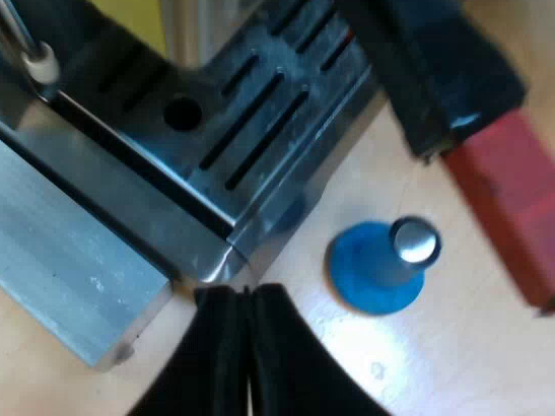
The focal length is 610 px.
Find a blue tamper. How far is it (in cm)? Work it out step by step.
Pixel: (379, 261)
Edges: (380, 222), (392, 312)
Size in pixels = √((392 - 380)² + (312 - 222)²) = 91 px
Real size ≈ 4.8 cm
Distance from the camera = focal length · real size / size in pixels = 610 · 4.8 / 91 = 32.2 cm
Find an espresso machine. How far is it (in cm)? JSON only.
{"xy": [136, 101], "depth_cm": 30.1}
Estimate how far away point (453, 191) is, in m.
0.359
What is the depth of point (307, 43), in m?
0.318
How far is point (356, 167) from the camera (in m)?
0.360
